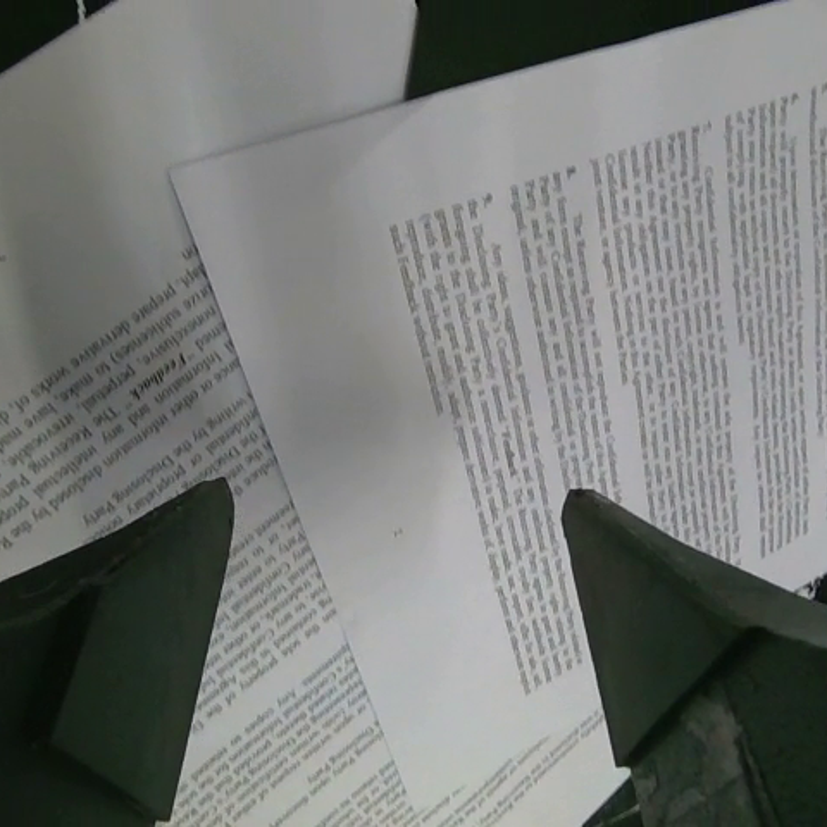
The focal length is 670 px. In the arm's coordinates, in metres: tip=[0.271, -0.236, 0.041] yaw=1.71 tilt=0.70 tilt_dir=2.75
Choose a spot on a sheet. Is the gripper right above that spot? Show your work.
Sheet: pixel (50, 379)
Spot straight below the gripper: (355, 462)
Offset right in the picture: about -0.069 m
Offset up in the picture: about 0.027 m
Picture right, in the arm's axes = (cos(yaw), sin(yaw)) = (cos(1.71), sin(1.71)) = (-0.139, 0.990)
Picture up, in the arm's axes = (-sin(yaw), cos(yaw)) = (-0.990, -0.139)
Move = offset right * picture right + offset up * picture up = -0.069 * (-0.139, 0.990) + 0.027 * (-0.990, -0.139) = (-0.017, -0.072) m
Goal = tip + move = (0.271, -0.236) + (-0.017, -0.072) = (0.254, -0.308) m
Distance to move = sqrt((-0.017)^2 + (-0.072)^2) = 0.074 m
Lined up (within 0.02 m)? 0.074 >= 0.02, so no
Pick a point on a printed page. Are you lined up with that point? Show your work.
Printed page: pixel (662, 288)
Spot straight below the gripper: (355, 462)
Offset right in the picture: about 0.096 m
Offset up in the picture: about 0.043 m
Picture right, in the arm's axes = (cos(yaw), sin(yaw)) = (cos(1.71), sin(1.71)) = (-0.139, 0.990)
Picture up, in the arm's axes = (-sin(yaw), cos(yaw)) = (-0.990, -0.139)
Move = offset right * picture right + offset up * picture up = 0.096 * (-0.139, 0.990) + 0.043 * (-0.990, -0.139) = (-0.056, 0.089) m
Goal = tip + move = (0.271, -0.236) + (-0.056, 0.089) = (0.215, -0.147) m
Distance to move = sqrt((-0.056)^2 + 0.089^2) = 0.105 m
Lined up (within 0.02 m)? 0.105 >= 0.02, so no
